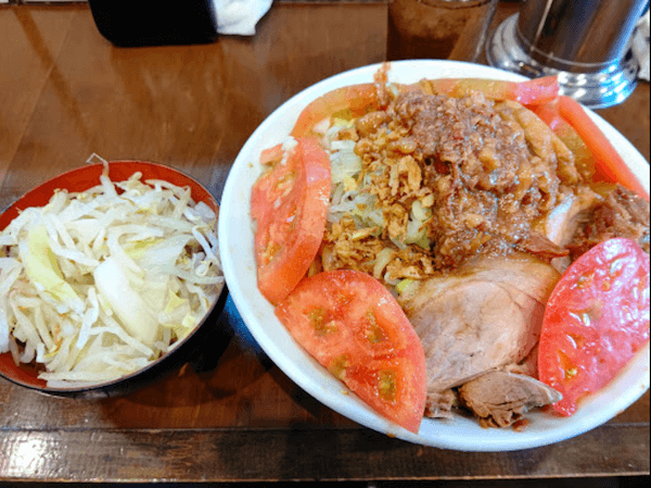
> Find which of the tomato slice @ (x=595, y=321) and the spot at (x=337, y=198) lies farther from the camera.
The spot at (x=337, y=198)
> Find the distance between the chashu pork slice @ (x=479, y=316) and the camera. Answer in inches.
9.3 inches
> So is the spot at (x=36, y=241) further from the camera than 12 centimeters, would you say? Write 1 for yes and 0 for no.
1
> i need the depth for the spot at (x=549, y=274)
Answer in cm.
24.5 centimeters
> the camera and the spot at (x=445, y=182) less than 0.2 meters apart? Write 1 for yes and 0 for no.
0
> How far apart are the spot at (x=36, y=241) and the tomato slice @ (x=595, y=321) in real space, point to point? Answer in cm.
26.7 centimeters
